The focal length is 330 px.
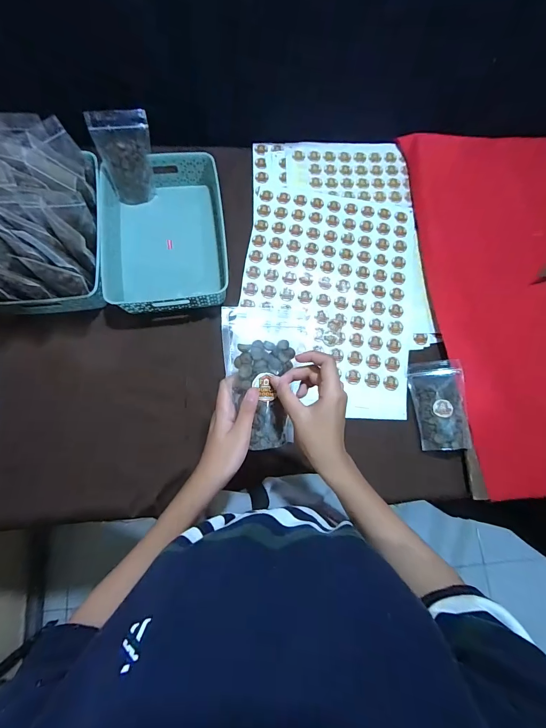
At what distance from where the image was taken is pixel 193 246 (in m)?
0.71

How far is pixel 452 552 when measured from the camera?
1362 mm

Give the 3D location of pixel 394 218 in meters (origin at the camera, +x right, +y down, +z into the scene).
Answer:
(0.273, -0.328, 0.742)

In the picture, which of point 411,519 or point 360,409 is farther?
point 411,519

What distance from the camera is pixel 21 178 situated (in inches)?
22.20

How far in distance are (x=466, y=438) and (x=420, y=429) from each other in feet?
0.26

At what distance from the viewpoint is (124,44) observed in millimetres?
640

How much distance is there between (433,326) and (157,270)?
58.9 centimetres

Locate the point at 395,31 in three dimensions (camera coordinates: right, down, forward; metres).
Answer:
(0.239, -0.647, 0.639)

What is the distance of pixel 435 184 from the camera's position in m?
0.70

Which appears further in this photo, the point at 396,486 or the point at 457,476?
the point at 396,486

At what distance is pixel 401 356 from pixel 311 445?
0.40 meters

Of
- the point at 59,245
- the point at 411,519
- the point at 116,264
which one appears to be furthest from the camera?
the point at 411,519

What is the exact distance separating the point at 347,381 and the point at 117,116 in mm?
647

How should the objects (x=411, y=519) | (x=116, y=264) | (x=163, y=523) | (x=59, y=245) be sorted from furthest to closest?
(x=411, y=519), (x=116, y=264), (x=59, y=245), (x=163, y=523)

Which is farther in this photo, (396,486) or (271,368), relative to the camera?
(396,486)

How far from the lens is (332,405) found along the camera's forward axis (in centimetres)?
34.3

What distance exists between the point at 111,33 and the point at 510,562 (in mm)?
1915

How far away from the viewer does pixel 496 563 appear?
1.26 metres

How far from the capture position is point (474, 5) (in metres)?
0.57

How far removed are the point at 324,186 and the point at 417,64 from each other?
27.5 cm

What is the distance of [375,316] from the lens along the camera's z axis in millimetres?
686

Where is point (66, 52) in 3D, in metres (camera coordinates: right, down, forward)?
(-0.378, -0.570, 0.602)
